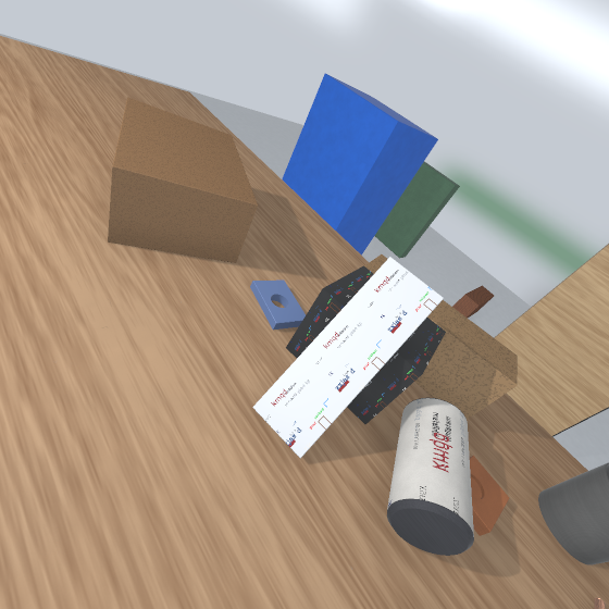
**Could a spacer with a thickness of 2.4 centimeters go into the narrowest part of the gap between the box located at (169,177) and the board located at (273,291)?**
Yes

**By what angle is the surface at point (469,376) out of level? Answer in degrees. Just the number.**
90

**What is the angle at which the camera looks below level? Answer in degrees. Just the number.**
36

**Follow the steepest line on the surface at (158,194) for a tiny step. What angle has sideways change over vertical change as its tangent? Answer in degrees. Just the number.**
0

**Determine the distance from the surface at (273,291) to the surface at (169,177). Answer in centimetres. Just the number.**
18.0

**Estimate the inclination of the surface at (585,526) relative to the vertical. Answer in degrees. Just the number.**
1

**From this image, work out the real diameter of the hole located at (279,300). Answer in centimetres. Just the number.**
2.5

